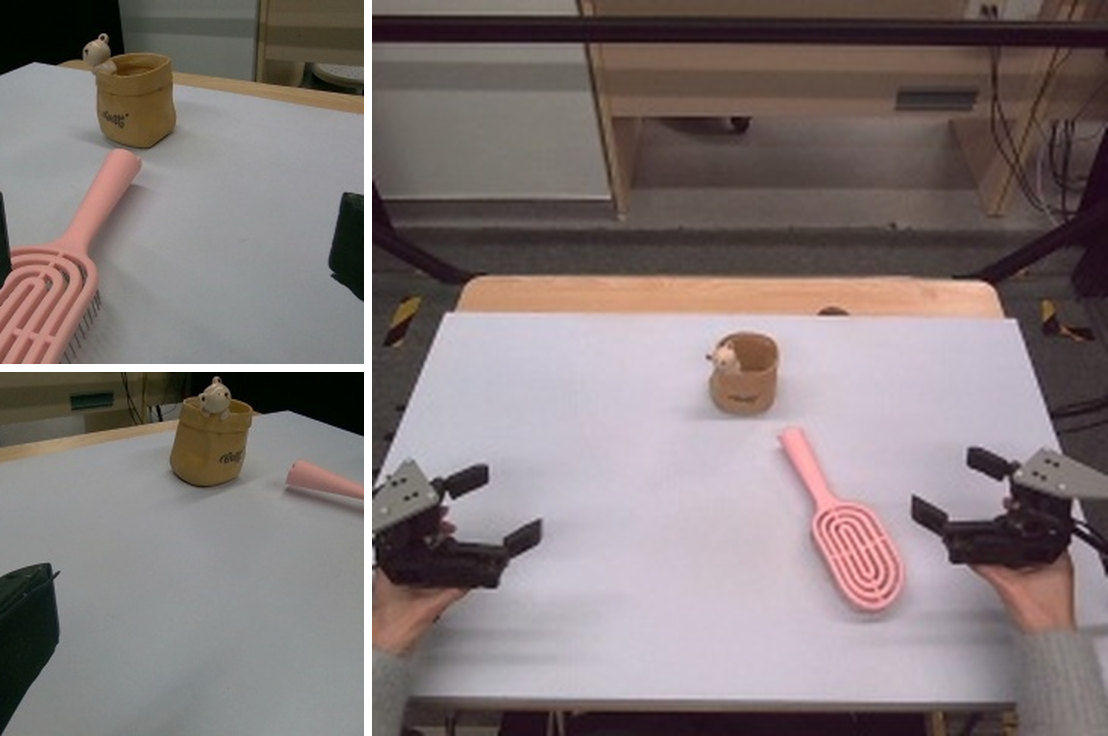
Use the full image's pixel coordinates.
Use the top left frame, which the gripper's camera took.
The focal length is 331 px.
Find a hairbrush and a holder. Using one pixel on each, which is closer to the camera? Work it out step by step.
Hairbrush: at (69, 257), depth ≈ 19.3 cm
Holder: at (134, 97), depth ≈ 30.6 cm
Comparison: 19.3 < 30.6
Answer: hairbrush
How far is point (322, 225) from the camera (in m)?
0.218
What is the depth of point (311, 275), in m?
0.189
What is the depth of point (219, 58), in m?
1.472
